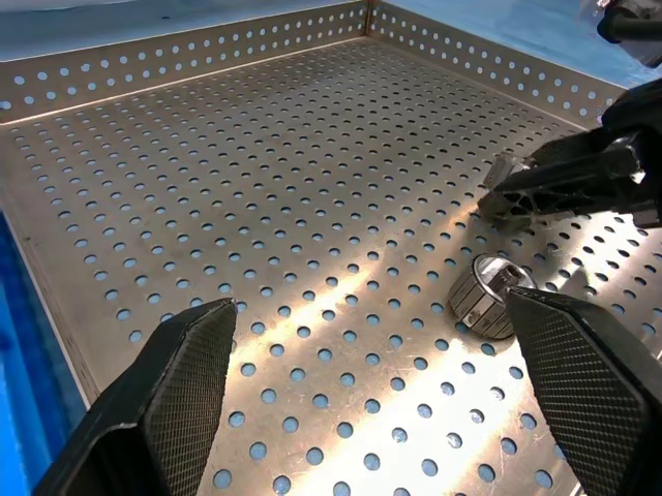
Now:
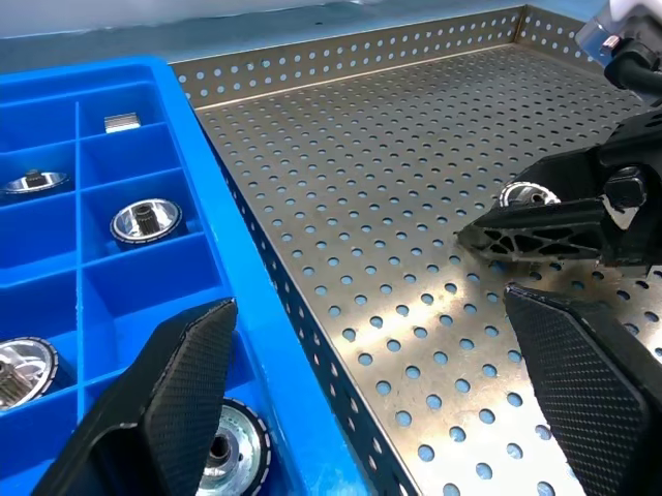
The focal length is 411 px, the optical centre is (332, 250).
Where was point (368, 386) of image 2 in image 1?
hidden
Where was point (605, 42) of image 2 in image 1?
moved
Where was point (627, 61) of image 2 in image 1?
moved
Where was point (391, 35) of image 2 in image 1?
[233, 31]
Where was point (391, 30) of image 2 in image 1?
[234, 25]
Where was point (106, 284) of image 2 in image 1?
out of view
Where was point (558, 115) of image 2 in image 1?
[404, 108]
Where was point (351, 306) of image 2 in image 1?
hidden
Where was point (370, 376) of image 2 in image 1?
hidden
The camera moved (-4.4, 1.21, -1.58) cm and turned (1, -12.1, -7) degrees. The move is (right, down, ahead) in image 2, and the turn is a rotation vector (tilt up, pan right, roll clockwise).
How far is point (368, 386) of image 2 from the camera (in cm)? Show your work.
In image 1: hidden, so can't triangulate
Estimated depth ≈ 17.2 cm
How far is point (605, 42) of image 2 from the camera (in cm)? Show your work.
In image 1: it moved, so can't triangulate
Estimated depth ≈ 17.7 cm
